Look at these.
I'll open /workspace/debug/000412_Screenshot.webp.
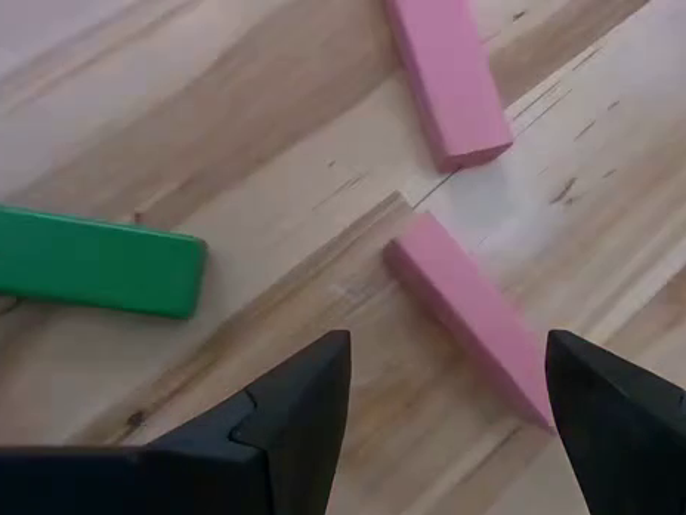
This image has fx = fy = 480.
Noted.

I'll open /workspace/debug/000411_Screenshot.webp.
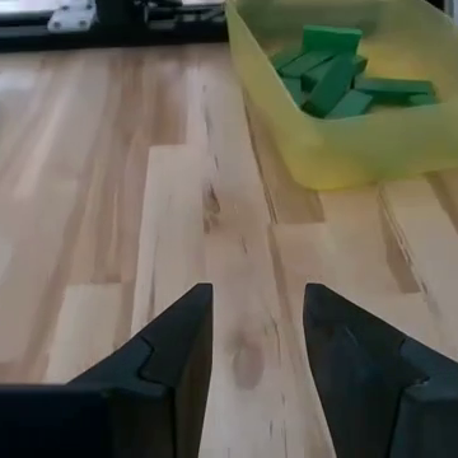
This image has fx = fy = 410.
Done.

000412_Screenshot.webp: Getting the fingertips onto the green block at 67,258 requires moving 4 in to the left, 1 in up and 1 in forward.
